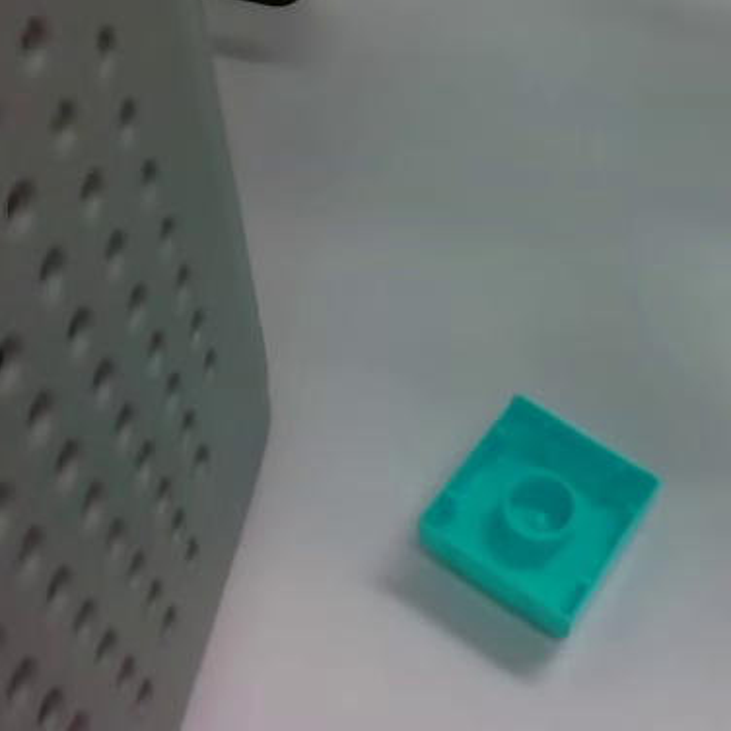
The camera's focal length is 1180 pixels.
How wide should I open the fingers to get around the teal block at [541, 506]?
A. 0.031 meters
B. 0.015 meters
A
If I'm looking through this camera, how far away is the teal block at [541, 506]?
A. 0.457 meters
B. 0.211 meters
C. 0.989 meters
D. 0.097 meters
B
